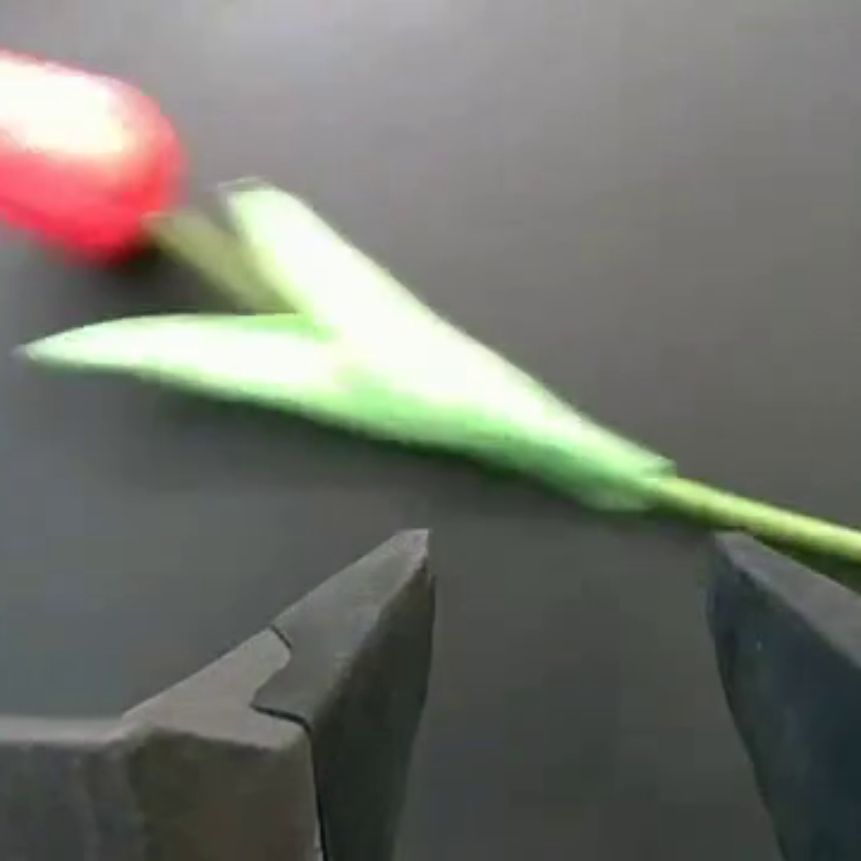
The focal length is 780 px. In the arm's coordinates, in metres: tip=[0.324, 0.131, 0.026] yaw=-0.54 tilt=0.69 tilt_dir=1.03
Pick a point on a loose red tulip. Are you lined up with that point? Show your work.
Loose red tulip: at (41, 147)
Going straight down, the gripper lands at: (564, 606)
Error right in the image ≈ -0.092 m
Error up in the image ≈ 0.073 m
Image right, in the arm's axes = (cos(yaw), sin(yaw)) = (cos(-0.54), sin(-0.54)) = (0.858, -0.514)
Image up, in the arm's axes = (-sin(yaw), cos(yaw)) = (0.514, 0.858)
Move = error right × image right + error up × image up = -0.092 × (0.858, -0.514) + 0.073 × (0.514, 0.858) = (-0.041, 0.110) m
Goal = tip + move = (0.324, 0.131) + (-0.041, 0.110) = (0.283, 0.241) m
Distance to move = √((-0.041)² + 0.110²) = 0.117 m
Lined up (within 0.02 m)? 0.117 ≥ 0.02, so no
